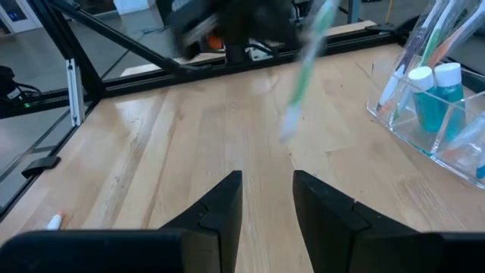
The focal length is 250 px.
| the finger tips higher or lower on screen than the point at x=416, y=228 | higher |
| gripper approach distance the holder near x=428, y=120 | 18.4 cm |
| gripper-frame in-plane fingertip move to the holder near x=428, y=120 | 21.0 cm to the right and 2.7 cm down |
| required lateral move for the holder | right |
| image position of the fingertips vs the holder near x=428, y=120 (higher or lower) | lower |
